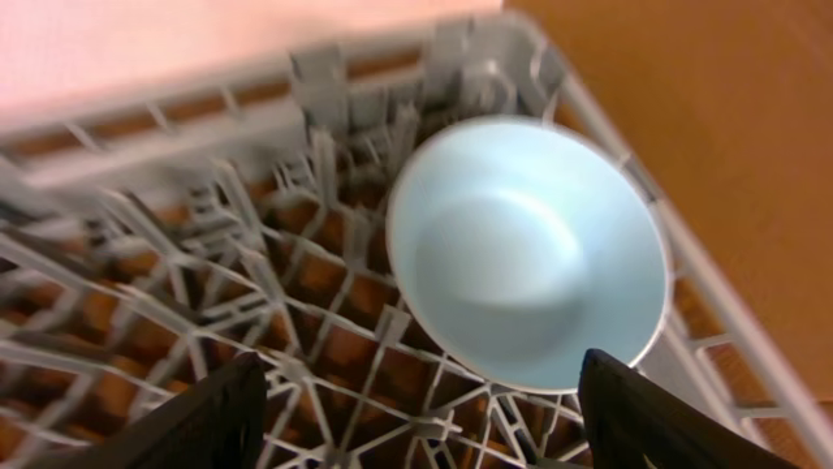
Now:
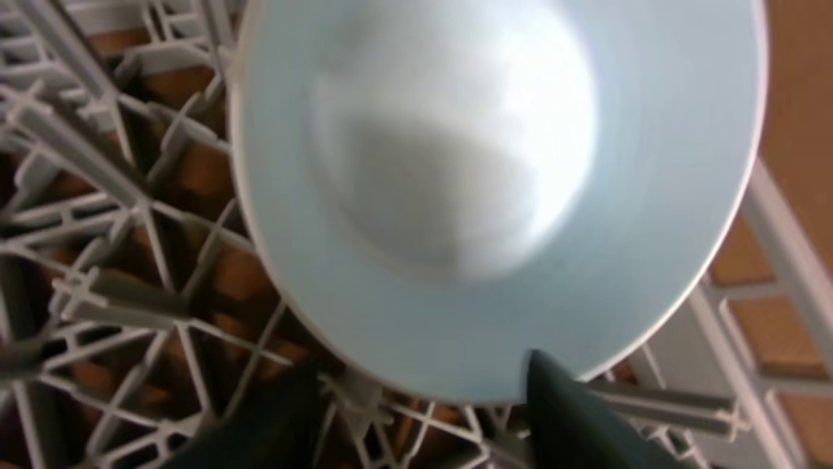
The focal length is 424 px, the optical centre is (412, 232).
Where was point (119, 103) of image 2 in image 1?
[262, 233]
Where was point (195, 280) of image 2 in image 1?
[316, 350]
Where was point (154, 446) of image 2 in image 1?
[296, 467]
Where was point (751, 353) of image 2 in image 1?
[726, 389]
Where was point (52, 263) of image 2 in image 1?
[231, 342]
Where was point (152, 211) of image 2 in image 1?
[286, 304]
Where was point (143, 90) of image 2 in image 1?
[275, 221]
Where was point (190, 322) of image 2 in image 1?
[315, 379]
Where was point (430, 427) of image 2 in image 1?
[486, 453]
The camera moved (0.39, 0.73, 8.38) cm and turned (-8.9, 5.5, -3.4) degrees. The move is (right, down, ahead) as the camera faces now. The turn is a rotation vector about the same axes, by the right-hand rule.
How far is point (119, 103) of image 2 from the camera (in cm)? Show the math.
Match in image 1: (262, 233)
Lens distortion: small
Without the rotation = (262, 233) rotated by (8.9, -5.5, 3.4) degrees = (214, 155)
Shift in x = 214 - 119 = 95 px
Pixels from centre = 214 - 412 = -198 px
Depth = (focal length * move right - pixels from centre * move ahead) / shift = (424 * 0.39 - (-198) * 8.38) / 95 = (165.36 - (-1659.24)) / 95 = 1824.6 / 95 = 19.2 cm
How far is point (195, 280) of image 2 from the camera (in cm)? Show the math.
Match in image 1: (316, 350)
Lens distortion: small
Without the rotation = (316, 350) rotated by (8.9, -5.5, 3.4) degrees = (271, 277)
Shift in x = 271 - 195 = 76 px
Pixels from centre = 271 - 412 = -141 px
Depth = (focal length * move right - pixels from centre * move ahead) / shift = (424 * 0.39 - (-141) * 8.38) / 76 = (165.36 - (-1181.58)) / 76 = 1346.94 / 76 = 17.7 cm
